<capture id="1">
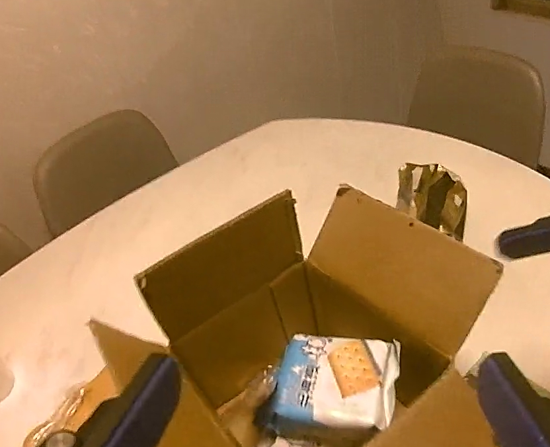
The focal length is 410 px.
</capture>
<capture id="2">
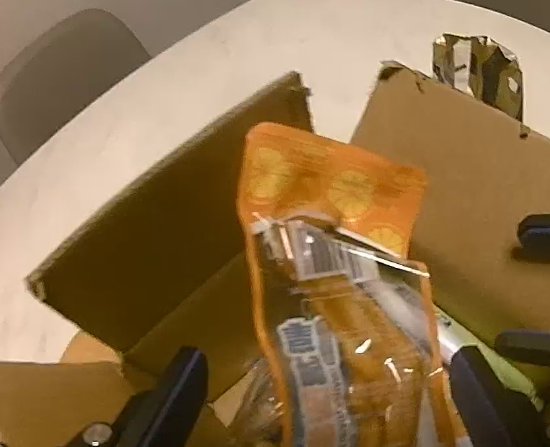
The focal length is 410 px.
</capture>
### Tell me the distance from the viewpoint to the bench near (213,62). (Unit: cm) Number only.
54.4

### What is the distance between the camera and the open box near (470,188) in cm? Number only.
14.9

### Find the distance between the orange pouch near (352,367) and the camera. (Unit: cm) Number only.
13.9

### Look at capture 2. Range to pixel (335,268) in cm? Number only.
14.6

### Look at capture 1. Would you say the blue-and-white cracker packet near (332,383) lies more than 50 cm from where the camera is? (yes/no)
no

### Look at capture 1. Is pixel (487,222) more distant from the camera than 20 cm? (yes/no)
yes

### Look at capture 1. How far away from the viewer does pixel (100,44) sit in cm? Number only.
94.0

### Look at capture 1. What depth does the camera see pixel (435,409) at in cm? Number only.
21.2

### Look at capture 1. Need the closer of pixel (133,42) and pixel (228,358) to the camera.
pixel (228,358)

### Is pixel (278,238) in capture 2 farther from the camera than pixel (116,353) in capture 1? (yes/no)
no

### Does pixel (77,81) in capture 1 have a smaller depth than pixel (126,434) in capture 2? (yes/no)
no

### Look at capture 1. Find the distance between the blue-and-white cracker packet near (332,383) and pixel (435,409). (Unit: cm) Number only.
7.2

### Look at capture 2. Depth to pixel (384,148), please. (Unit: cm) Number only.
17.7

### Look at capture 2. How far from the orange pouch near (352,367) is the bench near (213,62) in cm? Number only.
50.8

